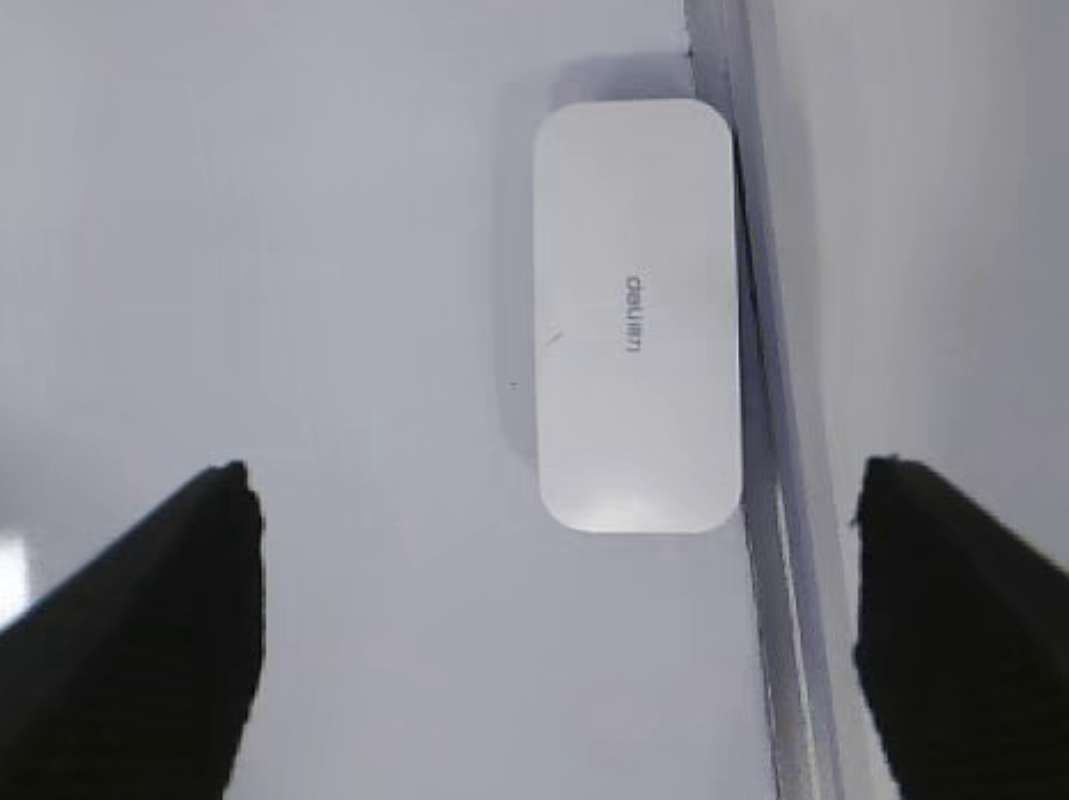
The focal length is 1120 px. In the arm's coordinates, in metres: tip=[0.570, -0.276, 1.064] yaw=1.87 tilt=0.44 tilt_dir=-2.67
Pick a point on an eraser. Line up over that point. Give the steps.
Eraser: at (634, 317)
Spot straight below the gripper: (601, 385)
Gap right in the image ≈ 0.010 m
Gap up in the image ≈ 0.022 m
Image right, in the arm's axes = (cos(yaw), sin(yaw)) = (cos(1.87), sin(1.87)) = (-0.295, 0.956)
Image up, in the arm's axes = (-sin(yaw), cos(yaw)) = (-0.956, -0.295)
Move = gap right × image right + gap up × image up = 0.010 × (-0.295, 0.956) + 0.022 × (-0.956, -0.295) = (-0.024, 0.003) m
New position = tip + move = (0.570, -0.276) + (-0.024, 0.003) = (0.546, -0.273) m
Distance to move = √((-0.024)² + 0.003²) = 0.024 m
Lined up before the move (within 0.02 m)? 0.024 ≥ 0.02, so no
